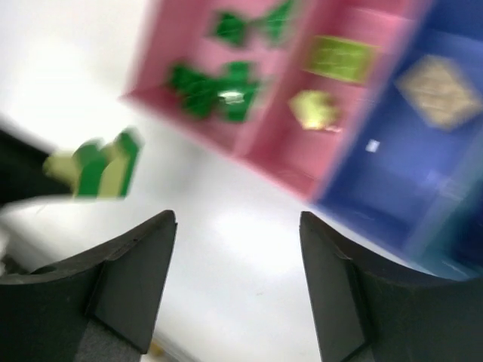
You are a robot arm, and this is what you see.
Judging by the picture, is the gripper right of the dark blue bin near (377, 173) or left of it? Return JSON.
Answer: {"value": "left"}
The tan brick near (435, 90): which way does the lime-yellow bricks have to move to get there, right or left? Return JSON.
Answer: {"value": "right"}
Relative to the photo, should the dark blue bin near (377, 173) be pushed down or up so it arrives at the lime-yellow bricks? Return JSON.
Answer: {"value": "up"}
